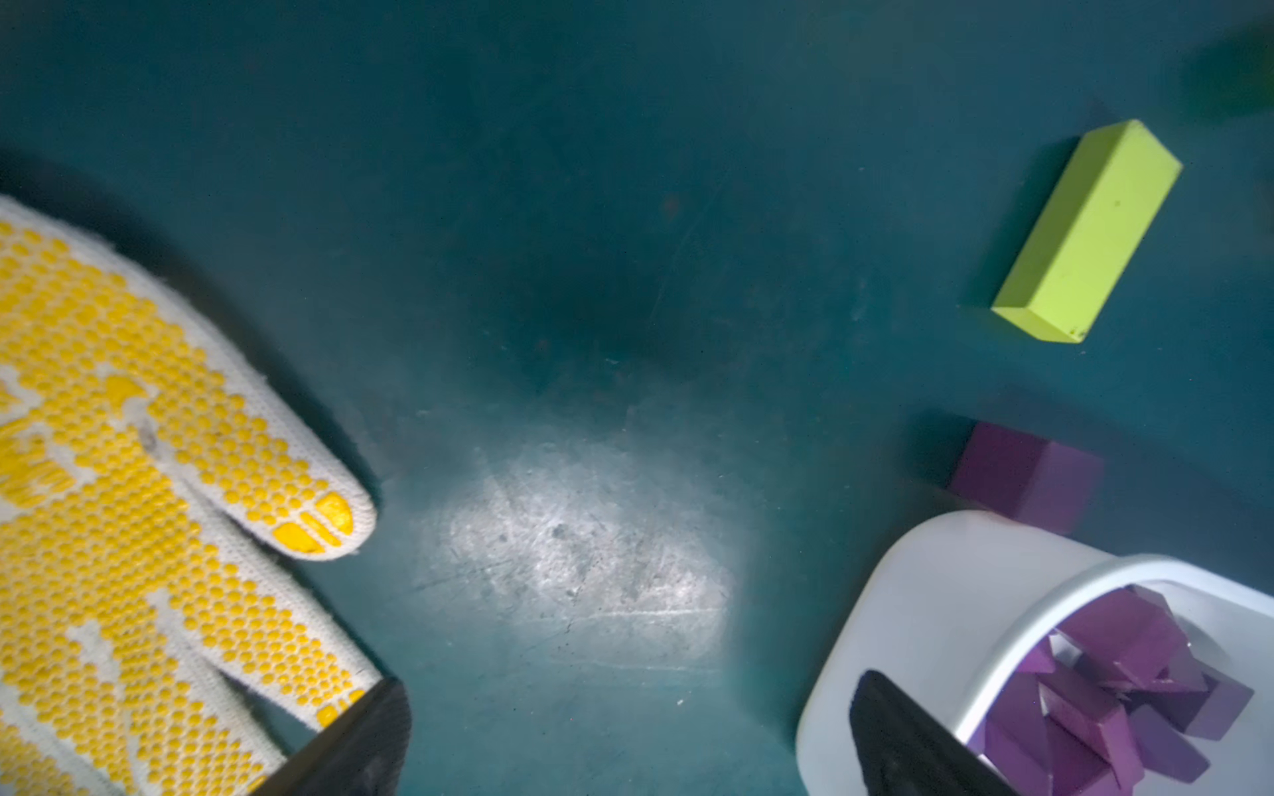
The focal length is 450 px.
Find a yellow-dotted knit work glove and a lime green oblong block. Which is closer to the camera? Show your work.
Yellow-dotted knit work glove: at (139, 449), depth ~ 12.3 cm
Lime green oblong block: at (1089, 235), depth ~ 14.8 cm
Depths: 12.3 < 14.8
Answer: yellow-dotted knit work glove
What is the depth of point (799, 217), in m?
0.15
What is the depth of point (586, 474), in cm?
15.6
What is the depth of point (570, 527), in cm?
16.0
